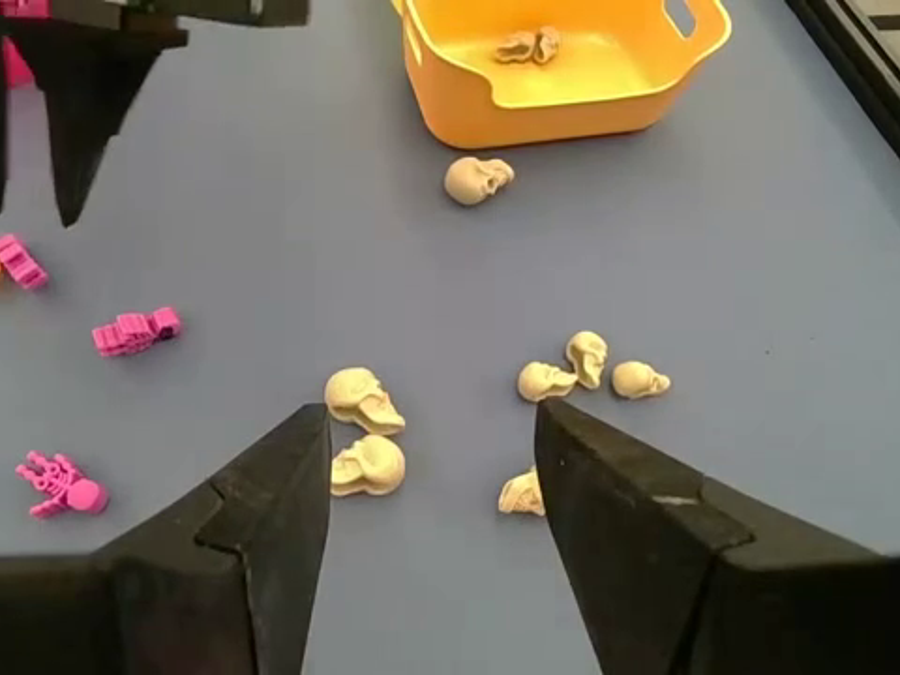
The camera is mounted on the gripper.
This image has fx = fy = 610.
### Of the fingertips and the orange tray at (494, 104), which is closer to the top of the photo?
The orange tray at (494, 104) is closer to the top edge than the fingertips.

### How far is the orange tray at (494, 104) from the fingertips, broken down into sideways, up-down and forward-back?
Shift 4.6 cm right, 5.7 cm up and 20.9 cm forward.

